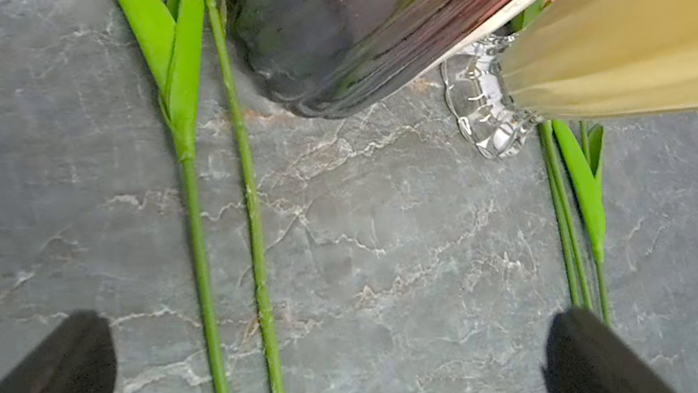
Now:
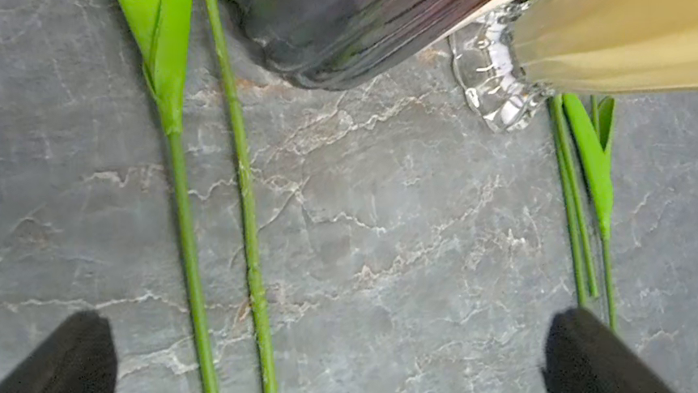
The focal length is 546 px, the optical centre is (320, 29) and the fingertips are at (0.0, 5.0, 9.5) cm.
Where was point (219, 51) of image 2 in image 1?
[228, 83]
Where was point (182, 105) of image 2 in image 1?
[195, 134]
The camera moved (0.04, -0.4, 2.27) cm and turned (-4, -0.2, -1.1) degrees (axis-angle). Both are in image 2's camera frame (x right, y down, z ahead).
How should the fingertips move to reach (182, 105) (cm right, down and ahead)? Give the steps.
Same point in image 1: (195, 134)
Lens distortion: small, but non-square pixels can throw off triangulation
Depth by eye ~ 22.0 cm
Right of the camera ~ -5.6 cm
Down from the camera ~ 2.9 cm
Offset = (right, down, depth) - fingertips = (-5.6, 2.9, 22.0) - (0.0, 5.0, 9.5) = (-5.6, -2.1, 12.5) cm
Would closing now pinch that exact spot? no
